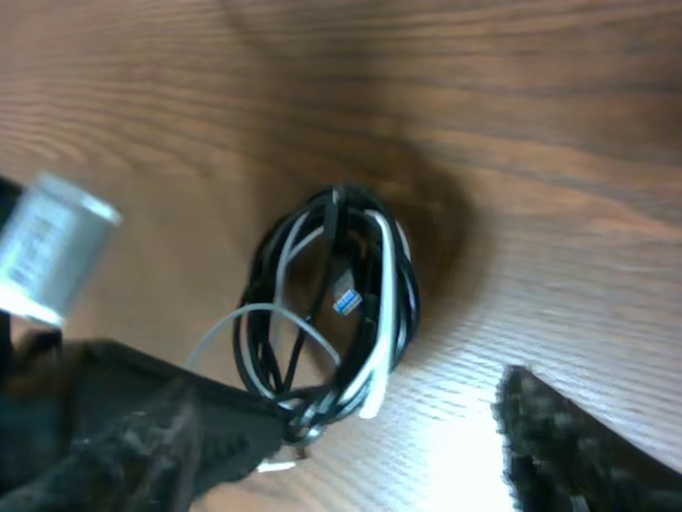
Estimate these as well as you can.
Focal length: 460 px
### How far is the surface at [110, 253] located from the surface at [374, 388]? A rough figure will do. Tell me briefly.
About 0.30 m.

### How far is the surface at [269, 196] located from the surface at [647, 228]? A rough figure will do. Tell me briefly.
About 0.19 m.

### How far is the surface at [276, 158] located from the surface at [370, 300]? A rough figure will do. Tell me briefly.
About 0.13 m.

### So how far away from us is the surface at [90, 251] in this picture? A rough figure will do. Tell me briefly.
Close to 0.15 m.

